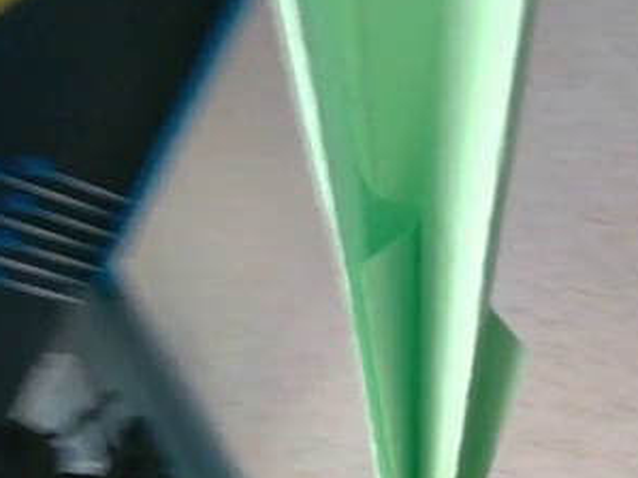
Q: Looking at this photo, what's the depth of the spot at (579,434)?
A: 33.7 centimetres
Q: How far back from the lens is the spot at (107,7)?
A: 74.9 centimetres
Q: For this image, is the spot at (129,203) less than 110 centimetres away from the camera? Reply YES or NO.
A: YES
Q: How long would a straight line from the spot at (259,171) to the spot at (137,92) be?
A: 21.7 centimetres
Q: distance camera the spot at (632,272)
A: 34.3 centimetres
